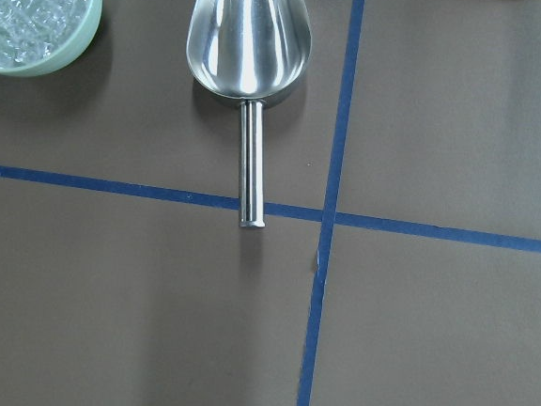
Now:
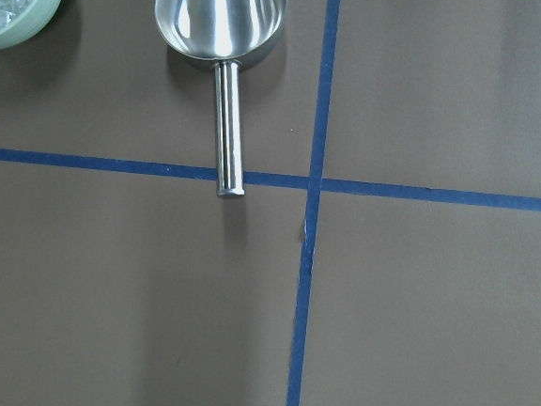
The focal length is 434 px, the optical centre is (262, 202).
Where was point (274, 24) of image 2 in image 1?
[297, 67]
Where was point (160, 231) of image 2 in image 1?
[178, 256]
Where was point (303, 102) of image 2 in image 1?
[321, 139]
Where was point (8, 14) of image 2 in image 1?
[46, 45]
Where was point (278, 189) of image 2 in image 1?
[293, 220]
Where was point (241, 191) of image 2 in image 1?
[262, 223]
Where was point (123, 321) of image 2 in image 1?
[138, 342]
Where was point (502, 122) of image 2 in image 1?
[507, 167]
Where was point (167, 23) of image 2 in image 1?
[197, 61]
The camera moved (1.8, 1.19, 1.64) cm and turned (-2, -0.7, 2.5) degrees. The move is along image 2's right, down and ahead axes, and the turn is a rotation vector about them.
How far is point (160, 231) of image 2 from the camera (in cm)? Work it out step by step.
Match in image 1: (178, 256)
Lens distortion: small
Without the rotation = (178, 256) rotated by (2, 0.7, -2.5) degrees = (186, 244)
Shift in x = 186 - 160 = 26 px
Pixels from centre = 186 - 262 = -76 px
Depth = (focal length · move right - pixels from centre · move ahead) / shift = (434 · 1.8 - (-76) · 1.64) / 26 = (781.2 - (-124.64)) / 26 = 905.84 / 26 = 34.8 cm
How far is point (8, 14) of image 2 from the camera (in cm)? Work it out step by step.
Match in image 1: (46, 45)
Lens distortion: small
Without the rotation = (46, 45) rotated by (2, 0.7, -2.5) degrees = (43, 38)
Shift in x = 43 - 8 = 35 px
Pixels from centre = 43 - 262 = -219 px
Depth = (focal length · move right - pixels from centre · move ahead) / shift = (434 · 1.8 - (-219) · 1.64) / 35 = (781.2 - (-359.16)) / 35 = 1140.36 / 35 = 32.6 cm
